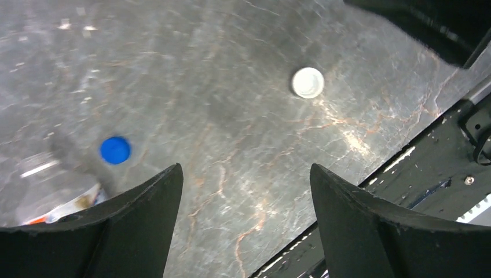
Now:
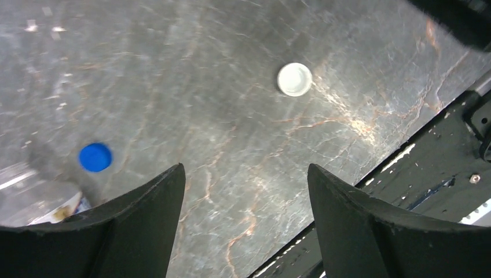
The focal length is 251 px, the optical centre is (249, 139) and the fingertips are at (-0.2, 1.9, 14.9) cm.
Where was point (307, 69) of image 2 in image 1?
[319, 74]
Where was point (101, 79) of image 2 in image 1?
[126, 75]
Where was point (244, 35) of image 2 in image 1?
[262, 40]
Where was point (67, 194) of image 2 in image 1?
[87, 185]
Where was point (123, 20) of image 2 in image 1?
[151, 22]
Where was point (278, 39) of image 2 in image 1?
[294, 46]
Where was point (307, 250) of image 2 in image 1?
[312, 246]
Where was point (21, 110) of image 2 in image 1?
[47, 102]
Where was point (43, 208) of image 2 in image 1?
[66, 196]
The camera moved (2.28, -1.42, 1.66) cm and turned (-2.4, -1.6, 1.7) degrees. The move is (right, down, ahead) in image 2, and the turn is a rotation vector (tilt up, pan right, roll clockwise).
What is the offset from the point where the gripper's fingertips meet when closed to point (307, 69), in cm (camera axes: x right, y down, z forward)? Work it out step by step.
In image 1: (319, 74)
Lens distortion: small
Without the rotation = (319, 74) rotated by (2.4, 1.6, -1.7) degrees = (325, 60)
Shift in x = 325 − 307 = 18 px
Pixels from centre = 325 − 249 = 76 px
Depth = (focal length × move right − pixels from centre × move ahead) / shift = (251 × 2.28 − 76 × 1.66) / 18 = (572.28 − 126.16) / 18 = 446.12 / 18 = 24.8 cm
Right of the camera = (x − centre x) × depth / focal length = (307 − 249) × 24.8 / 251 = 5.7 cm
Down from the camera = (y − centre y) × depth / focal length = (69 − 139) × 24.8 / 251 = -6.9 cm
From the fingertips = (right, down, depth) − fingertips = (5.7, -6.9, 24.8) − (-0.2, 1.9, 14.9) = (5.9, -8.8, 9.9) cm
Between the fingers? no
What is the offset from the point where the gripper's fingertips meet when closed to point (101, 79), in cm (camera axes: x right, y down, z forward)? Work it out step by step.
In image 1: (126, 75)
Lens distortion: small
Without the rotation = (126, 75) rotated by (2.4, 1.6, -1.7) degrees = (131, 68)
Shift in x = 131 − 101 = 30 px
Pixels from centre = 131 − 249 = -118 px
Depth = (focal length × move right − pixels from centre × move ahead) / shift = (251 × 2.28 − (-118) × 1.66) / 30 = (572.28 − (-195.88)) / 30 = 768.16 / 30 = 25.6 cm
Right of the camera ≈ -15.3 cm
Down from the camera ≈ -6.3 cm
From the fingertips = (right, down, depth) − fingertips = (-15.3, -6.3, 25.6) − (-0.2, 1.9, 14.9) = (-15.1, -8.2, 10.7) cm
Between the fingers? no
